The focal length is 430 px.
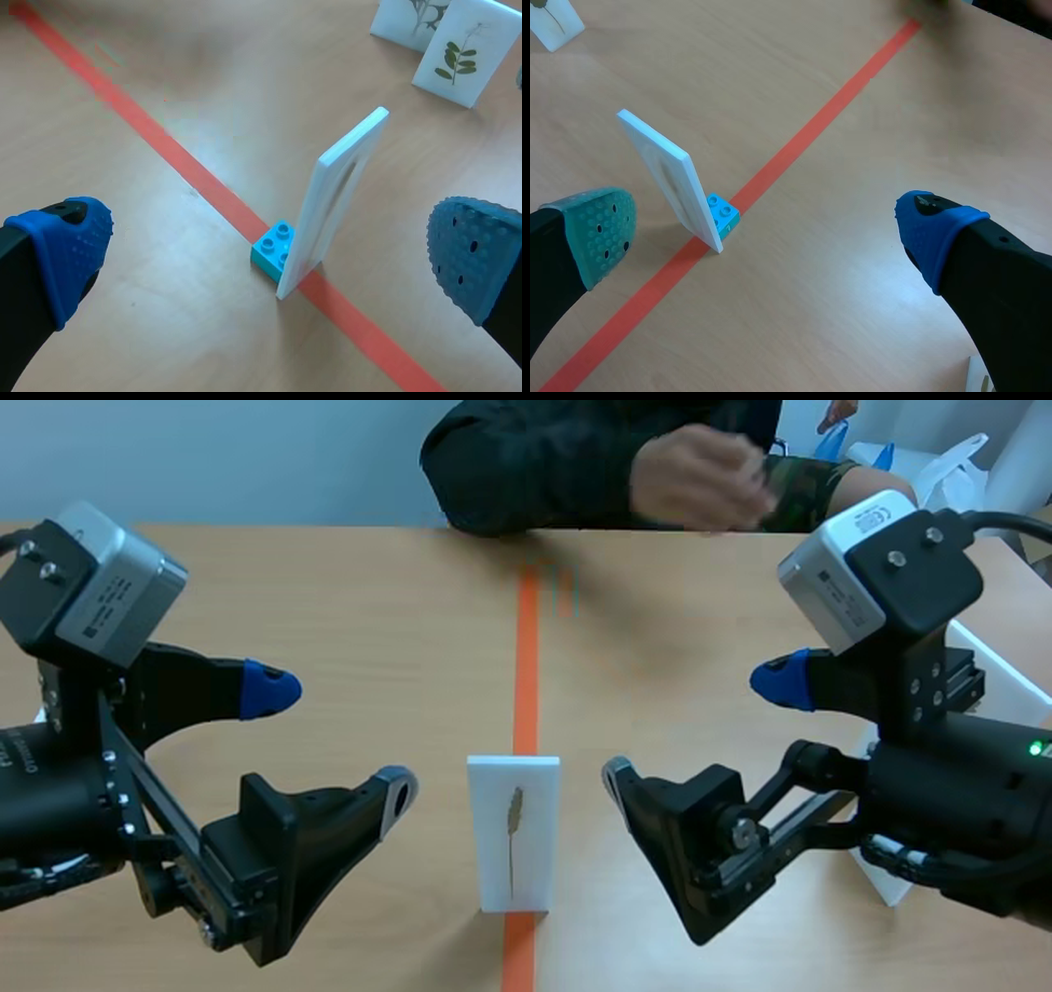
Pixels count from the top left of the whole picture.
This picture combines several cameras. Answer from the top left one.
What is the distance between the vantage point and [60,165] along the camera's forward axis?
0.322m

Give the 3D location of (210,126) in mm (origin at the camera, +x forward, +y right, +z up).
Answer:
(359, -44, 59)

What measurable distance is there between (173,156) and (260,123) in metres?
0.081

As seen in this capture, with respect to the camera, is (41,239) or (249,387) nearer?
(41,239)

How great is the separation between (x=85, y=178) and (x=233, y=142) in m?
0.121

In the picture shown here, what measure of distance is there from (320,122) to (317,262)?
136 millimetres

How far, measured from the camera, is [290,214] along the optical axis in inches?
12.63

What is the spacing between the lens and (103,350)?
0.254 meters

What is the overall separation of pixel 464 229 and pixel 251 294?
0.657 ft

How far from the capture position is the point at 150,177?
0.325 metres

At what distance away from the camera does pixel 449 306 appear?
29.5cm

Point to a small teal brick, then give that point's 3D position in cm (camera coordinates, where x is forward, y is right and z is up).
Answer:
[272, 249], at (28.1, 0.7, -3.6)

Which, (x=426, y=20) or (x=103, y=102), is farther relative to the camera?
(x=426, y=20)

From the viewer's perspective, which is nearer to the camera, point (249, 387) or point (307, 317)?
point (249, 387)

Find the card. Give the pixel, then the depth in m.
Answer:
[335, 200], 0.222 m

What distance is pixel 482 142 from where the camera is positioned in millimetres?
386

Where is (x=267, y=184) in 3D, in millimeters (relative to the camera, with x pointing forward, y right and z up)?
(333, 4, 9)

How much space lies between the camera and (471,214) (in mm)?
96

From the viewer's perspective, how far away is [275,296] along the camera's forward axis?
0.285m
